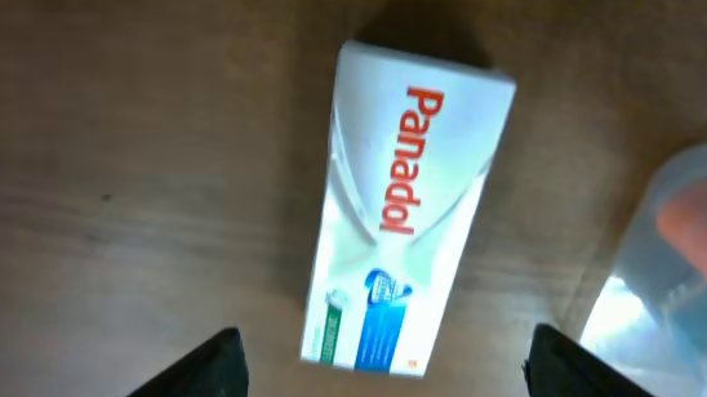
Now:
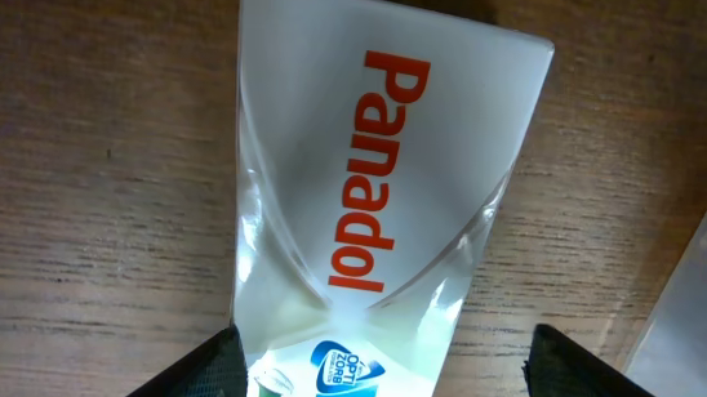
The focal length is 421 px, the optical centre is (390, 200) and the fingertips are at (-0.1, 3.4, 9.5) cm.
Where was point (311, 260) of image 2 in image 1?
[369, 213]
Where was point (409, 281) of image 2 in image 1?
[430, 227]
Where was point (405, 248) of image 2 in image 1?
[428, 204]
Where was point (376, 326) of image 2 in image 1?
[407, 259]
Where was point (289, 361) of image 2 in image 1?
[350, 283]
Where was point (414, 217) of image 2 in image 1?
[434, 184]
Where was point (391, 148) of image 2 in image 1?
[420, 142]
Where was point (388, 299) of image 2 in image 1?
[417, 240]
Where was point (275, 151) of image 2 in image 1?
[352, 143]
